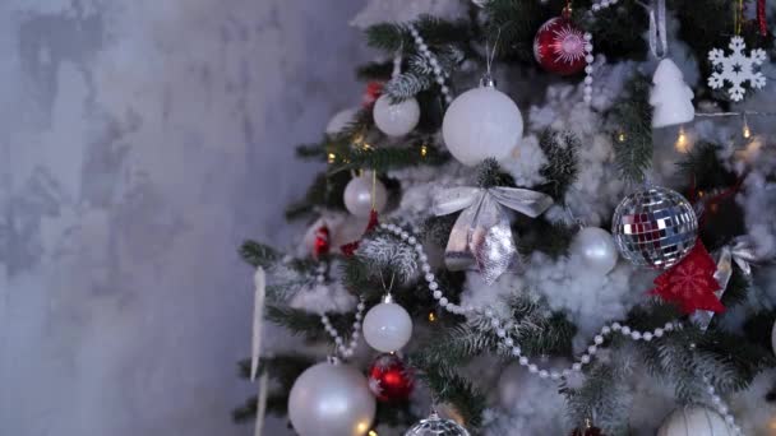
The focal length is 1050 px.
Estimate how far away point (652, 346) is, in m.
1.050
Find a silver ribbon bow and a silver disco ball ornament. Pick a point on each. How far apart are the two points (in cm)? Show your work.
Silver ribbon bow: at (485, 226), depth ≈ 107.1 cm
Silver disco ball ornament: at (655, 227), depth ≈ 101.6 cm
Difference across the image ≈ 15.9 cm
Depth difference = 107.1 − 101.6 = 5.5 cm
Distance = √(difference across the image² + depth difference²) = √(15.9² + 5.5²) = 16.8 cm
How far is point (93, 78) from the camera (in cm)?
140.5
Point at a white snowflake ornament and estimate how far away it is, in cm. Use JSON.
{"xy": [737, 68], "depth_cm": 106.3}
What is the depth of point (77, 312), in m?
1.395
